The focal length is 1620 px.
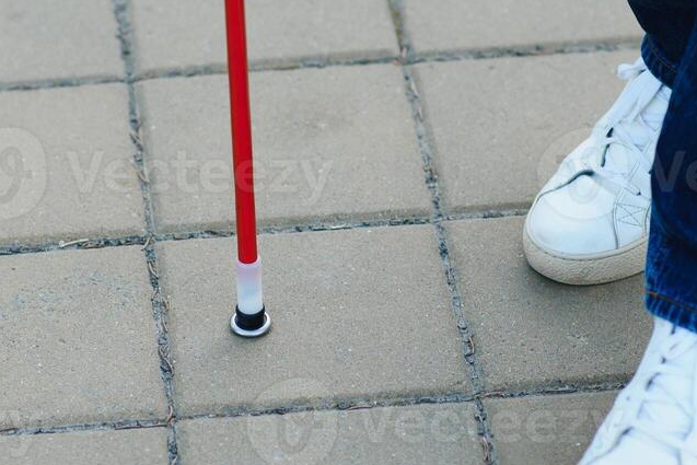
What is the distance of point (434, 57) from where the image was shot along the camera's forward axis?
2.33m

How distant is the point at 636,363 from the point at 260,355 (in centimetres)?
45

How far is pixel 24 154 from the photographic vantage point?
219 cm

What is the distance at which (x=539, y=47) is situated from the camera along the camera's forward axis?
2347 millimetres

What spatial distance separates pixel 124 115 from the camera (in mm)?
2242

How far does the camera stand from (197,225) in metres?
2.10

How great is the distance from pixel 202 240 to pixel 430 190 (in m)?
0.31

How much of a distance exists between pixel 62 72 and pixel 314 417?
2.32ft

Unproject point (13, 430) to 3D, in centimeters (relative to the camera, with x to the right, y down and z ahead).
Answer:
(-39, 23, 187)

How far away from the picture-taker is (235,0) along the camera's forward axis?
1.64m

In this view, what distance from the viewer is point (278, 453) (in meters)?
1.85

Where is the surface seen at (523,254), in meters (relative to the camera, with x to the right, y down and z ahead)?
(0.22, 0.03, 2.07)

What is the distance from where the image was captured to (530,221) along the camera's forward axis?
6.66ft

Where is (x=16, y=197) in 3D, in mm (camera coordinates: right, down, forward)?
(-436, -46, 2133)

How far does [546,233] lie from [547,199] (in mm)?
49

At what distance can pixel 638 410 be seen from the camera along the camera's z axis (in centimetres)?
176

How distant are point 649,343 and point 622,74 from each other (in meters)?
0.37
